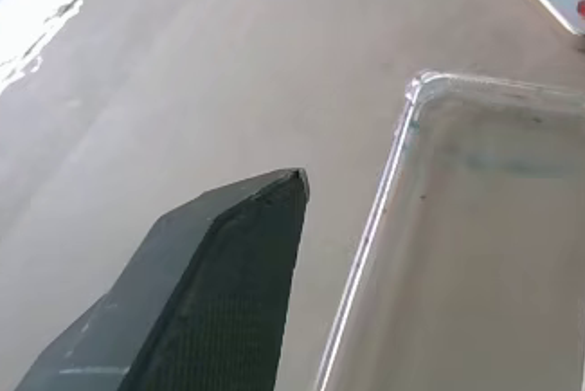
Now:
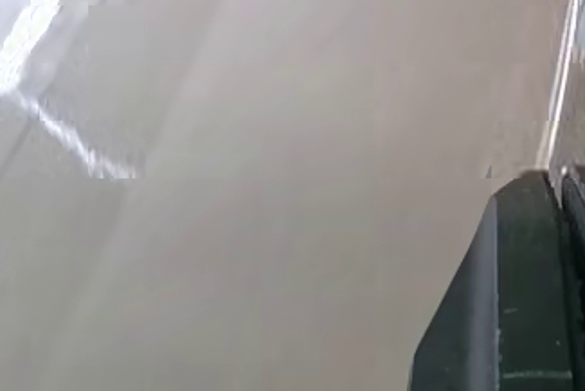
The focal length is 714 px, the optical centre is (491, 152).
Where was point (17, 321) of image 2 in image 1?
out of view
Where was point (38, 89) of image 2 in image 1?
out of view
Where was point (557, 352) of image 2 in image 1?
on the gripper
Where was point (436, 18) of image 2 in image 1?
hidden
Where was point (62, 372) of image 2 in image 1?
out of view
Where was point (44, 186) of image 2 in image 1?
out of view
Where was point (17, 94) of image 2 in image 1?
out of view
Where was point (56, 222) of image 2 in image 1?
out of view
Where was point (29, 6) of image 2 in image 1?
out of view
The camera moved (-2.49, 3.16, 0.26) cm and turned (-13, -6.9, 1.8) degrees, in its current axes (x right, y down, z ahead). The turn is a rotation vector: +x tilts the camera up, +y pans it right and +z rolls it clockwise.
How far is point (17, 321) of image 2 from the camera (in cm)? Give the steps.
In image 1: out of view, so can't triangulate
Estimated depth ≈ 15.7 cm
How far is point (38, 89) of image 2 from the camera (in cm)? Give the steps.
In image 1: out of view, so can't triangulate
Estimated depth ≈ 17.9 cm
